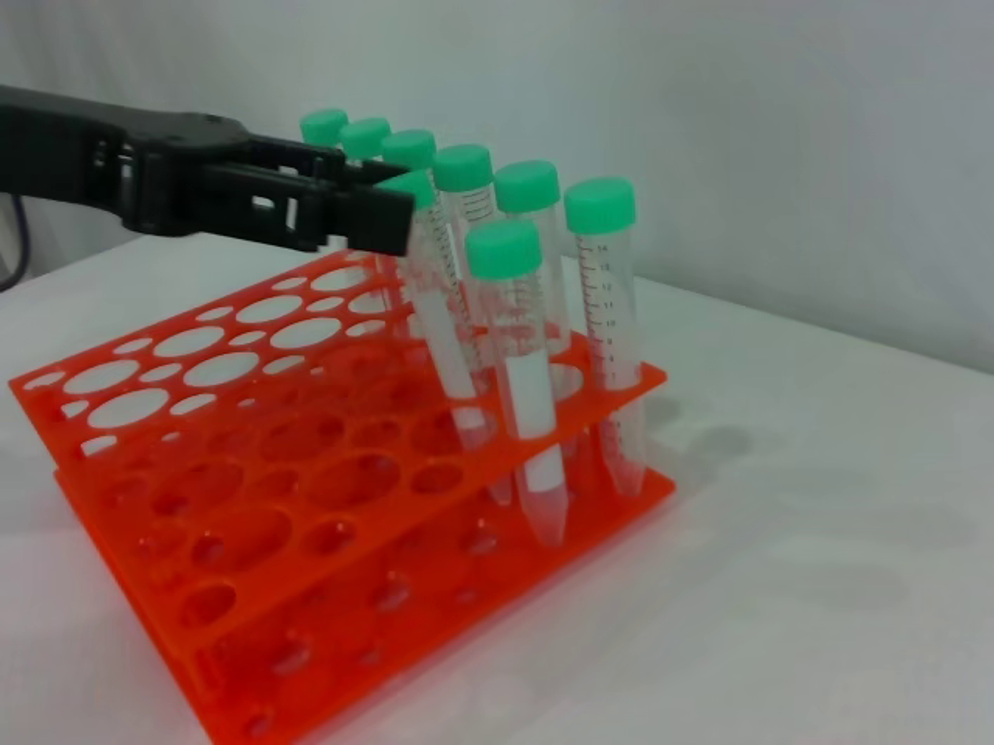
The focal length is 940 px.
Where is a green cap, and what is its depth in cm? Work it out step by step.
Pixel: (502, 249)
Edges: (466, 256), (540, 244)
Size in pixels = √((540 − 466)² + (256 − 244)²) = 75 px
Real size ≈ 2.1 cm
Depth = focal length × real size ÷ size in pixels = 940 × 2.1 ÷ 75 = 26.3 cm
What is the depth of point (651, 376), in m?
0.309
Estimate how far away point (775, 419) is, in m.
0.370
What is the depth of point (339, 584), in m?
0.305
